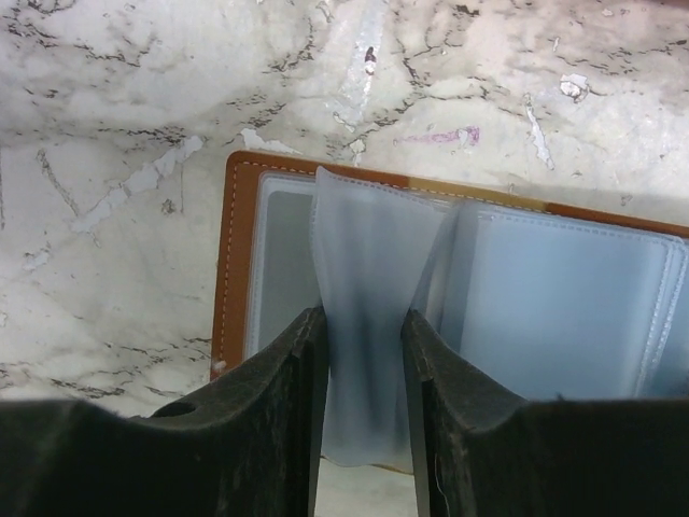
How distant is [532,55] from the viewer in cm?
13.3

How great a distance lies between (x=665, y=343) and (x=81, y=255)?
0.660 feet

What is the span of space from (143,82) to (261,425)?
0.437 feet

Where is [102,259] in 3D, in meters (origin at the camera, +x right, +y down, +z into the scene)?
(-0.087, 0.000, 0.175)

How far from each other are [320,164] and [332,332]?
5.4 centimetres

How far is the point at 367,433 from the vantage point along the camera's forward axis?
0.508ft

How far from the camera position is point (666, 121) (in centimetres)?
12.9

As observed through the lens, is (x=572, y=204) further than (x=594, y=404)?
Yes

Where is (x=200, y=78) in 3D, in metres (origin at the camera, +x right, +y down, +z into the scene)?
(-0.046, -0.058, 0.154)

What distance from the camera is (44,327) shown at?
7.33 inches

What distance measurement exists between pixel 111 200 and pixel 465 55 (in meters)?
0.128

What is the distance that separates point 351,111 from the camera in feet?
0.482

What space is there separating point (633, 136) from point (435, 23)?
0.068 meters

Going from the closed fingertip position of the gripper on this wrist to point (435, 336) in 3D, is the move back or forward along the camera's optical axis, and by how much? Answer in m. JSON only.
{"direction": "back", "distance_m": 0.034}

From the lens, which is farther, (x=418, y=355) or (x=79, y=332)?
(x=79, y=332)

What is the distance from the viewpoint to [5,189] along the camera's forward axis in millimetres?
177

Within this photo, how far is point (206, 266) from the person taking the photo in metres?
0.168

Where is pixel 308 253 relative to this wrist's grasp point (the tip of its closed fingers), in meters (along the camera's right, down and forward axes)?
(-0.019, -0.021, 0.008)

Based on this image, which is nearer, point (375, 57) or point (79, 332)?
point (375, 57)

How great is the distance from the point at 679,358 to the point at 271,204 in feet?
0.458

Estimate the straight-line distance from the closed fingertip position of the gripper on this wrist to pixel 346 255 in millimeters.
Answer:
22

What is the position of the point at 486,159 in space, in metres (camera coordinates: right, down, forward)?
(0.044, -0.030, 0.141)

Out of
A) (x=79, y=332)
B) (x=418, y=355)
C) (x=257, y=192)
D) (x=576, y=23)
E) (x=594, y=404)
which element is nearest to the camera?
(x=594, y=404)

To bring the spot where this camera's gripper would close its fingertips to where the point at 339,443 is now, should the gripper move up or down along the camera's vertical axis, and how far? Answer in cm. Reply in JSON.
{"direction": "down", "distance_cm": 4.2}

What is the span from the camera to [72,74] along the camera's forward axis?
0.535ft

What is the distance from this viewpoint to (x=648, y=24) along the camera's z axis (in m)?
0.125

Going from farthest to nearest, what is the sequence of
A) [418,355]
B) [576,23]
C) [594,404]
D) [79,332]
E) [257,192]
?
[79,332], [257,192], [576,23], [418,355], [594,404]
